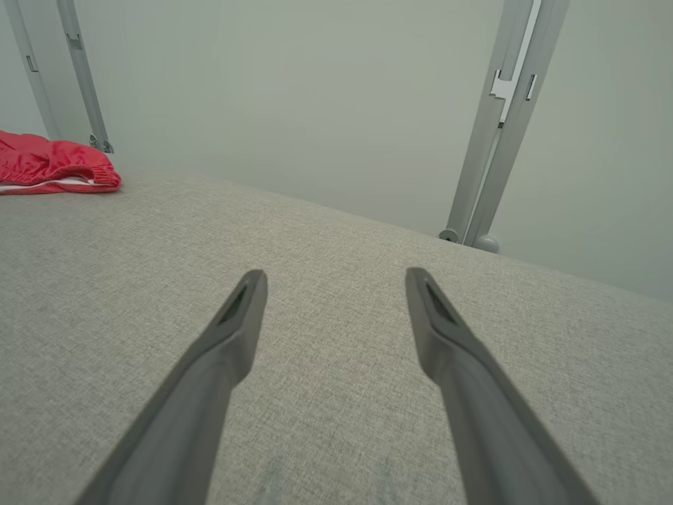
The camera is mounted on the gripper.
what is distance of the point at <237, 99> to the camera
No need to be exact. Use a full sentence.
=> The camera depth at the point at <237, 99> is 72 cm.
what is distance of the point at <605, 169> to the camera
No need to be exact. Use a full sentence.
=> The camera depth at the point at <605, 169> is 51 cm.
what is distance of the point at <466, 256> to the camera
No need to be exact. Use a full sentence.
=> The camera depth at the point at <466, 256> is 33 cm.
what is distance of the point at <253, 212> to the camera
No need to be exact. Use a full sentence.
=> The camera depth at the point at <253, 212> is 36 cm.
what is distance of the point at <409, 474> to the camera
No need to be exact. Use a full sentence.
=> The camera depth at the point at <409, 474> is 16 cm.
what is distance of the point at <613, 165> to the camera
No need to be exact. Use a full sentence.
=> The camera depth at the point at <613, 165> is 50 cm.
